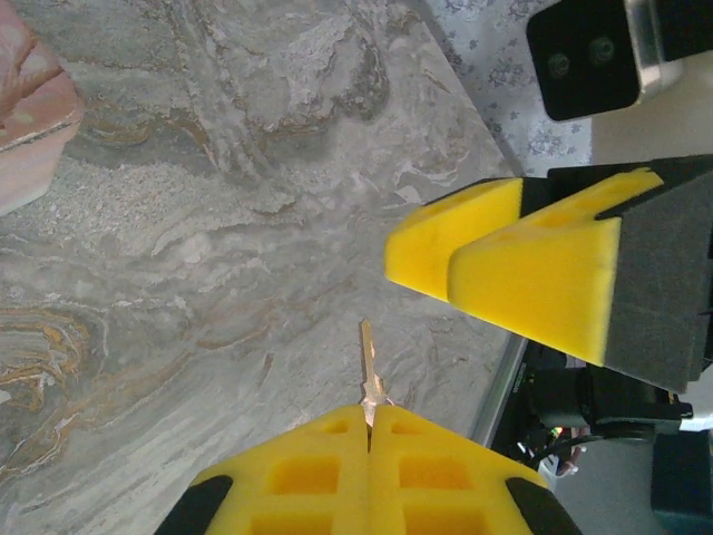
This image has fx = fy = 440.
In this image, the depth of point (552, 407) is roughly 456 mm.
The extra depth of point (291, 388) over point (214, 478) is 240 mm.
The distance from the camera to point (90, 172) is 252 mm.
